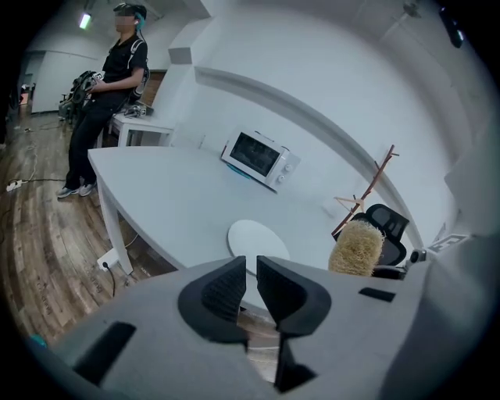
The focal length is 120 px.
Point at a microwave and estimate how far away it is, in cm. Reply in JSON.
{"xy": [258, 158], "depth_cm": 67.2}
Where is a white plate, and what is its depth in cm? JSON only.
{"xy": [255, 235], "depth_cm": 26.3}
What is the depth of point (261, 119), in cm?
100.5
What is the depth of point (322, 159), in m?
1.01
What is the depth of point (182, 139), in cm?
91.1
